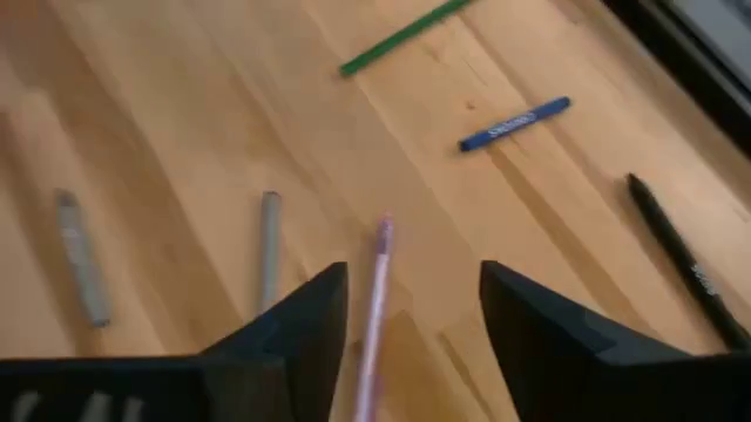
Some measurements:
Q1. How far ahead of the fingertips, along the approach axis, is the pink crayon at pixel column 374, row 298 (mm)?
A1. 91 mm.

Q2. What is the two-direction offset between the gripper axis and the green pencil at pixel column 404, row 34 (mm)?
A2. The in-plane displacement from the gripper axis to the green pencil at pixel column 404, row 34 amounts to 4 mm right and 78 mm up.

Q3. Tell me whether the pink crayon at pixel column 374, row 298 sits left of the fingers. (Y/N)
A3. Y.

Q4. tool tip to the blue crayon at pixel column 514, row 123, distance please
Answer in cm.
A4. Around 17.0 cm to the blue crayon at pixel column 514, row 123.

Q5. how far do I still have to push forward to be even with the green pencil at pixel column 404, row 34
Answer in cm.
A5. Something like 19.0 cm.

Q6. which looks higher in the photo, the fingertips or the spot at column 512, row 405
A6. The fingertips are higher in the photo.

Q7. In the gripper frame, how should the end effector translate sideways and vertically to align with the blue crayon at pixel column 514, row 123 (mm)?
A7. The sideways and vertical offset from the gripper's axis to the blue crayon at pixel column 514, row 123 is 73 mm right and 23 mm up.

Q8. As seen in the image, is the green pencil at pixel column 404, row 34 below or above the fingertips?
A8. In the image, the green pencil at pixel column 404, row 34 is above the fingertips.

